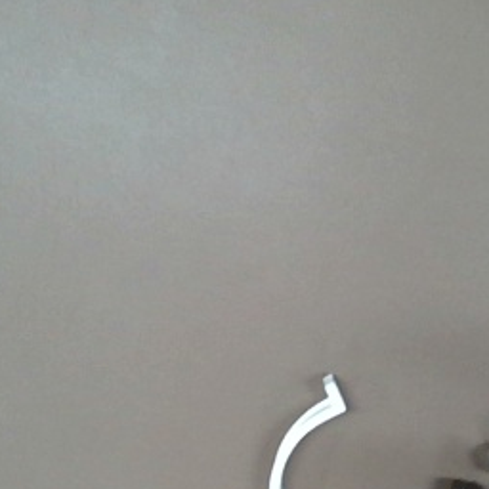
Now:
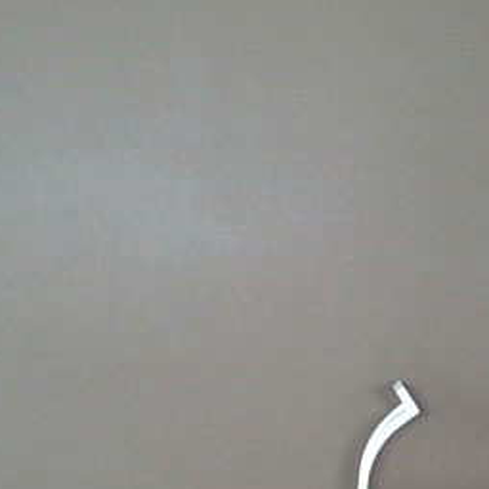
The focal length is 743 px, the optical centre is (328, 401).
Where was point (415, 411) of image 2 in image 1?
[341, 408]
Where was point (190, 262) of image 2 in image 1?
[130, 212]
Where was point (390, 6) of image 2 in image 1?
out of view
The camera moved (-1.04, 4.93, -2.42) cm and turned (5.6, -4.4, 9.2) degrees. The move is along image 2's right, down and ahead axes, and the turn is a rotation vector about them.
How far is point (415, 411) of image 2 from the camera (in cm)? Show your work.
Match in image 1: (341, 408)
Lens distortion: small
Without the rotation = (341, 408) rotated by (-5.6, 4.4, -9.2) degrees = (405, 474)
Shift in y = 474 − 411 = 63 px
Pixels from centre = 474 − 401 = 73 px
Depth = (focal length × move down − pixels from centre × move ahead) / shift = (743 × 4.93 − 73 × (-2.42)) / 63 = (3662.99 − (-176.66)) / 63 = 3839.65 / 63 = 60.9 cm
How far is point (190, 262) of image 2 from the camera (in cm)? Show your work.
Match in image 1: (130, 212)
Lens distortion: small
Without the rotation = (130, 212) rotated by (-5.6, 4.4, -9.2) degrees = (172, 318)
Shift in y = 318 − 262 = 56 px
Pixels from centre = 318 − 401 = -83 px
Depth = (focal length × move down − pixels from centre × move ahead) / shift = (743 × 4.93 − (-83) × (-2.42)) / 56 = (3662.99 − 200.86) / 56 = 3462.13 / 56 = 61.8 cm
